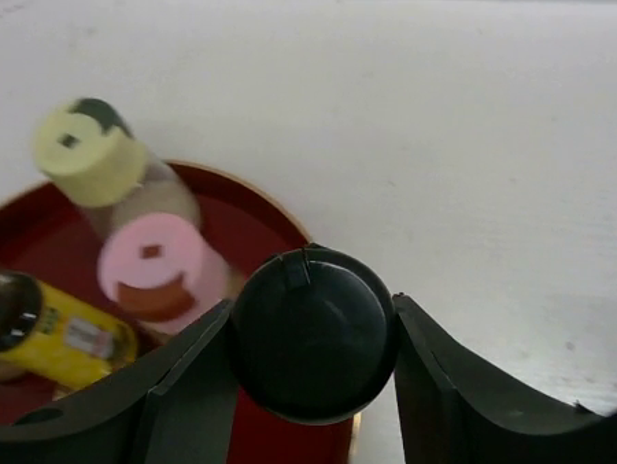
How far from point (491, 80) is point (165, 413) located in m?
0.367

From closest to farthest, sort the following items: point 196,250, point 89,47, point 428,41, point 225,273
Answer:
point 196,250 → point 225,273 → point 428,41 → point 89,47

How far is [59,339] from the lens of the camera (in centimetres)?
25.3

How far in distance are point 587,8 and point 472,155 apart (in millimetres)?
161

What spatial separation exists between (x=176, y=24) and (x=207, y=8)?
0.097 feet

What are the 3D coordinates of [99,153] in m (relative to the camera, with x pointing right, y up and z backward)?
(-0.102, 0.038, -0.268)

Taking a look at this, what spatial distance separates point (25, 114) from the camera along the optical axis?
17.39 inches

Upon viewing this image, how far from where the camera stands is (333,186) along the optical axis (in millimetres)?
368

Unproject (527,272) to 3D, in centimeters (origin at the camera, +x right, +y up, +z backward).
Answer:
(13.3, -2.5, -32.1)

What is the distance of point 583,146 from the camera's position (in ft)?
1.152

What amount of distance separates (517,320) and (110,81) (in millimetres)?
357

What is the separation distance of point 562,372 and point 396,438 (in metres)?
0.100

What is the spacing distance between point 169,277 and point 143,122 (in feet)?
0.733

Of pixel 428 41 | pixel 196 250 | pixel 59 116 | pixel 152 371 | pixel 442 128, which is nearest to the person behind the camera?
pixel 152 371

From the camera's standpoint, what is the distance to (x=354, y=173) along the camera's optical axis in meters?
0.370

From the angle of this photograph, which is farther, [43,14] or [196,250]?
[43,14]

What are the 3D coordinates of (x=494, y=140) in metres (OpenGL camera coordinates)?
(0.127, 0.062, -0.363)

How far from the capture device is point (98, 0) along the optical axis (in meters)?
0.489

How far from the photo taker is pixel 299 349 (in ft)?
0.412

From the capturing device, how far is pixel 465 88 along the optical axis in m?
0.386

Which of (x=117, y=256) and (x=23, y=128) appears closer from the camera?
(x=117, y=256)

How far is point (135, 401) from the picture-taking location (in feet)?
0.264

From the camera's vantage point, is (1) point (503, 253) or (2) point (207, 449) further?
(1) point (503, 253)
